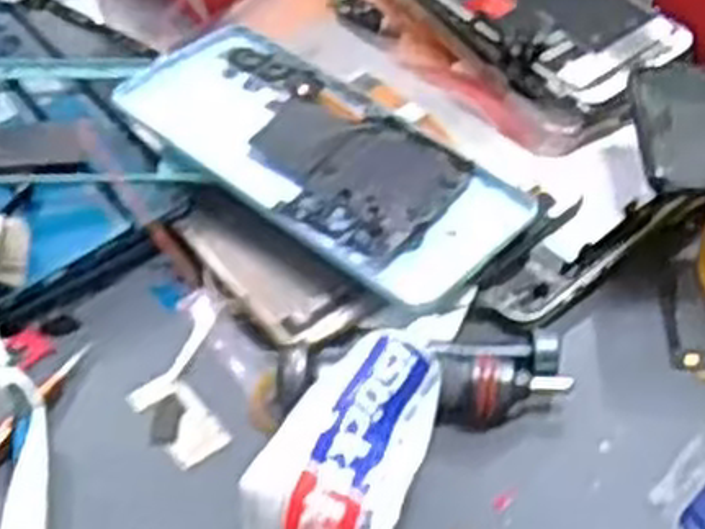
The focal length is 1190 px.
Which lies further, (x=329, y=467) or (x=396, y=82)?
(x=396, y=82)

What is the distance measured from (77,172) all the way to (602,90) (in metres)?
0.215

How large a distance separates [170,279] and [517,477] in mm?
155

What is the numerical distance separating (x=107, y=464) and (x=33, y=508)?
3.2 centimetres

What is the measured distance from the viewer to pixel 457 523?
38.8 centimetres

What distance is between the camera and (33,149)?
0.475m

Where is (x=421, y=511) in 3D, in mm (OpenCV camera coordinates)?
(23, 81, 391)

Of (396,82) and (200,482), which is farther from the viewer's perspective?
(396,82)

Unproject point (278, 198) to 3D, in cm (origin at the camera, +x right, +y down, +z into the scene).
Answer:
(-2.7, -2.4, 43.9)

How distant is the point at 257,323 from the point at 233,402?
0.033 meters

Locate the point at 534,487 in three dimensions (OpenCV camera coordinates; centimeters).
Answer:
(6.1, 7.5, 40.0)

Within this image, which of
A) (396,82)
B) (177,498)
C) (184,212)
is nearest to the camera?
(177,498)

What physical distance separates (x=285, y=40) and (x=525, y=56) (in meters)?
0.107

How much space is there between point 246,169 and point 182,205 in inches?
1.20

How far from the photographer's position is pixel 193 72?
496 millimetres

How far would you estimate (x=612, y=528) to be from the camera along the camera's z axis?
388mm

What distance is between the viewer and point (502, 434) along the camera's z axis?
41.5cm

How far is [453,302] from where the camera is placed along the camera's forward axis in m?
0.428

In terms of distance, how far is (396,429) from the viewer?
14.40 inches

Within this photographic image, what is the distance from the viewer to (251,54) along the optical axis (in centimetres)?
51.0

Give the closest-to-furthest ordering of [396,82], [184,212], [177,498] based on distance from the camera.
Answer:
[177,498] < [184,212] < [396,82]

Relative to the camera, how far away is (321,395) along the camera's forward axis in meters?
0.371

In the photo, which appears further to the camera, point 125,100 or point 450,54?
point 450,54
